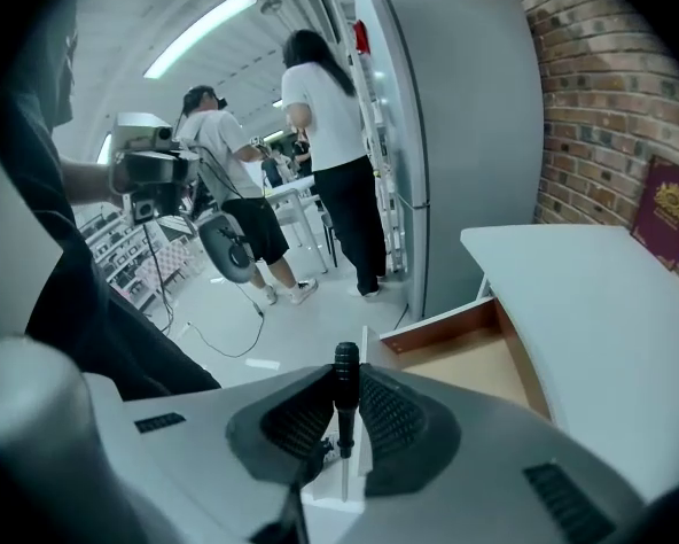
[INFO] less depth (the open wooden drawer at (478, 351) vs the spot at pixel (426, 303)): the open wooden drawer at (478, 351)
[INFO] the black-handled screwdriver at (344, 409) → the open wooden drawer at (478, 351) length: 37 cm
[INFO] viewer distance to the spot at pixel (211, 219): 80 cm
[INFO] line length the tall grey cabinet at (454, 132) to the spot at pixel (414, 189): 22 cm
[INFO] Euclidean the spot at pixel (288, 223)–the spot at pixel (244, 296): 87 cm
[INFO] the tall grey cabinet at (454, 132) z-depth: 36 cm
[INFO] the black-handled screwdriver at (344, 409) distance from lens: 10 cm
[INFO] the spot at pixel (438, 218)/the spot at pixel (288, 223) closer to camera: the spot at pixel (438, 218)
